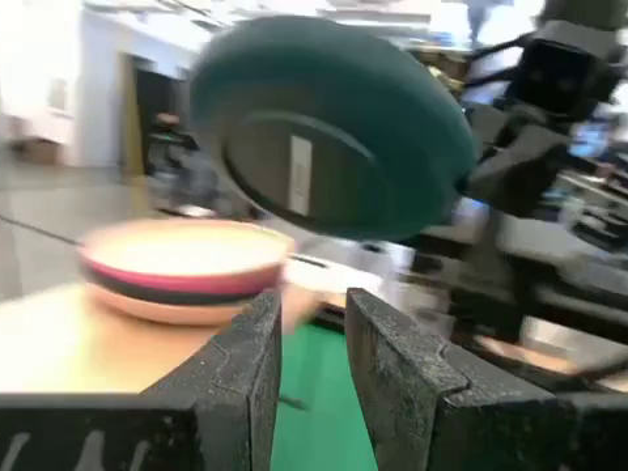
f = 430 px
Is distance camera to the spot at pixel (465, 272) smaller than 400 millimeters? (yes/no)
Answer: No.
If I'm looking through this camera, how far away is the spot at pixel (0, 360)? Give it in millimeters. A rough figure will do. Number only.
Answer: 274
Camera-wise, the spot at pixel (530, 253) or the spot at pixel (482, 335), which is closer?
Answer: spot at pixel (482, 335)
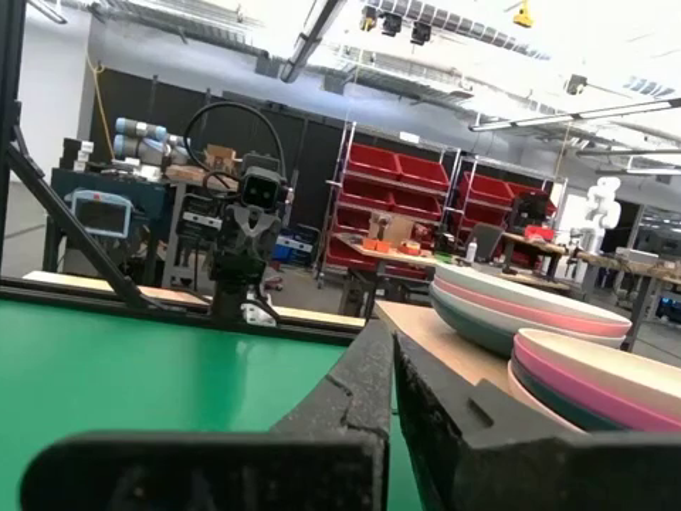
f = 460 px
Is distance camera to the spot at pixel (319, 97) smaller than 9000 millimeters? (yes/no)
Answer: Yes.
If I'm looking through this camera, how far away is the spot at pixel (144, 144)? Give it in millimeters. A rough figure will do. Number only.
Answer: 2440
Camera-wise, the spot at pixel (402, 115) or the spot at pixel (441, 409), which is closer?
Answer: spot at pixel (441, 409)
